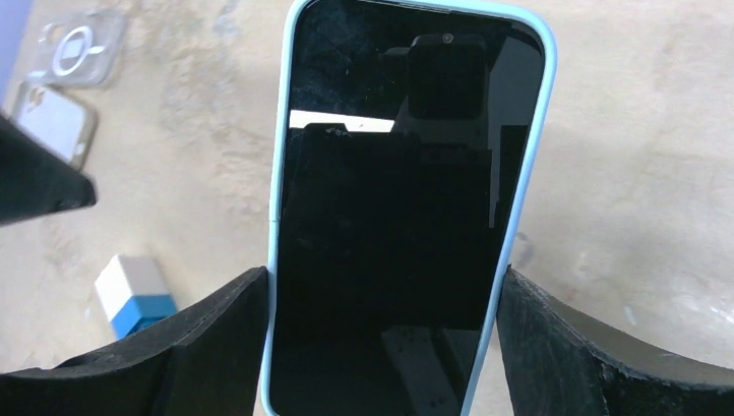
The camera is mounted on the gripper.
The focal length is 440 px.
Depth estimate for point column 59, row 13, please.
That's 50.5 cm.

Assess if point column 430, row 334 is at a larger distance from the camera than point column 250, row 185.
No.

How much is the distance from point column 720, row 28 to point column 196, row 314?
I'd say 23.9 cm.

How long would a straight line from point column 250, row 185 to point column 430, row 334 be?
Around 21.7 cm.

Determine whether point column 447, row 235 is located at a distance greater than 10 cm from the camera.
Yes.

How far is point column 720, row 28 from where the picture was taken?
Approximately 19.0 cm.

